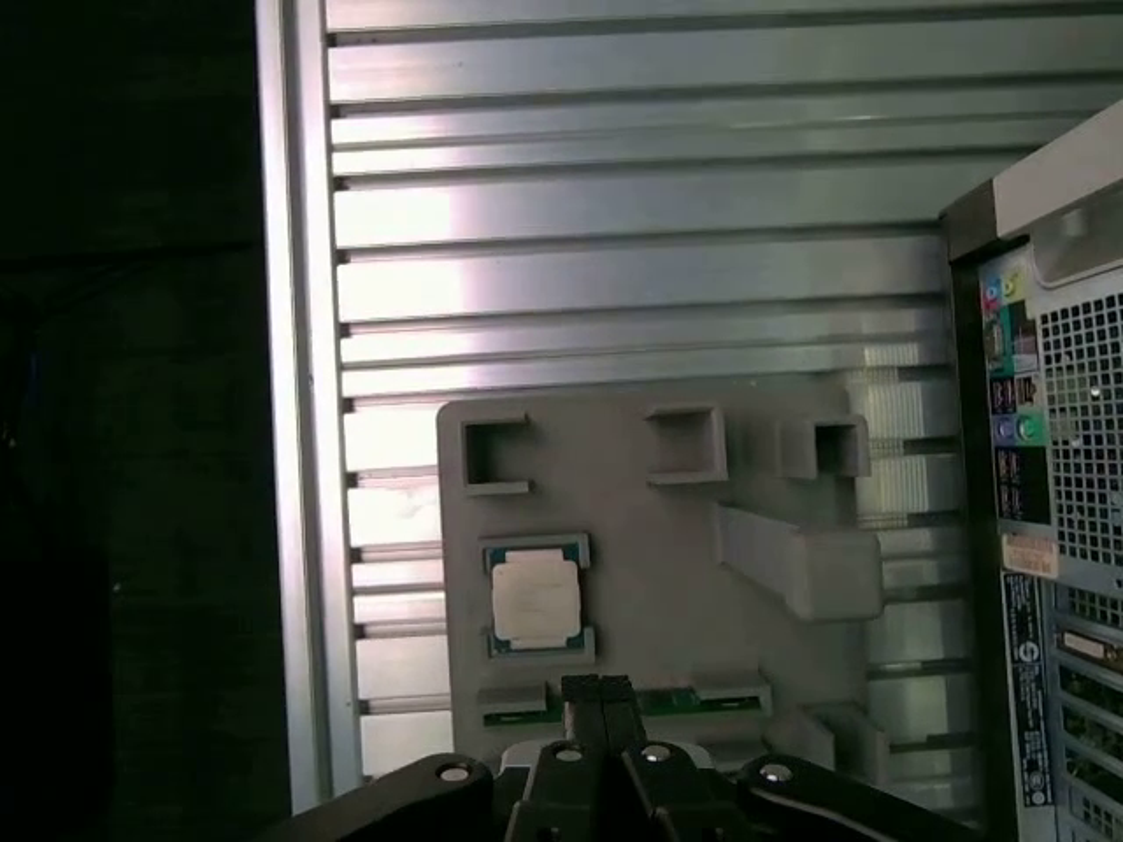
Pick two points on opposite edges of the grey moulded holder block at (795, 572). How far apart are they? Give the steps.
True size ≈ 2.8 cm
Edges: (789, 608), (803, 527)
Size in the image = sqrt((803 - 789)^2 + (608 - 527)^2) = 82 px
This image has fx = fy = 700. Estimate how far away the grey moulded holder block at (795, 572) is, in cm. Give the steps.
Depth = focal length * true size / size in the image = 700 * 2.8 / 82 = 23.9 cm
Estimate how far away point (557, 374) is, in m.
0.37
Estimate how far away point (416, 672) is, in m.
0.37
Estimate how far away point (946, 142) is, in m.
0.38
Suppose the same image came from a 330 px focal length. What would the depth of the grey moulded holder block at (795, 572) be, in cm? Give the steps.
Depth = focal length * true size / size in the image = 330 * 2.8 / 82 = 11.3 cm
